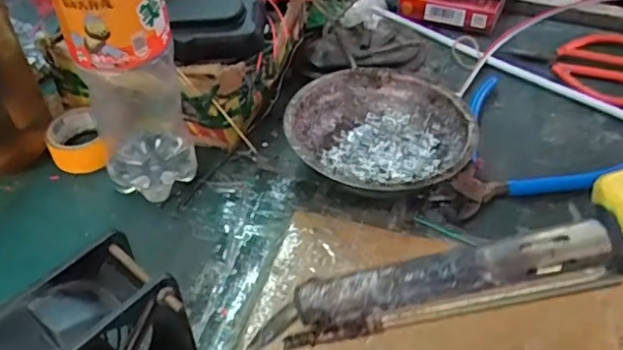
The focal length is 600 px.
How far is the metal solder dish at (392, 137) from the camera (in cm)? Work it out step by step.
Edge pixels: (283, 129), (478, 129)
Real size ~ 13.7 cm
Size in pixels = 478 - 283 = 195 px
Depth = focal length * real size / size in pixels = 600 * 13.7 / 195 = 42.2 cm
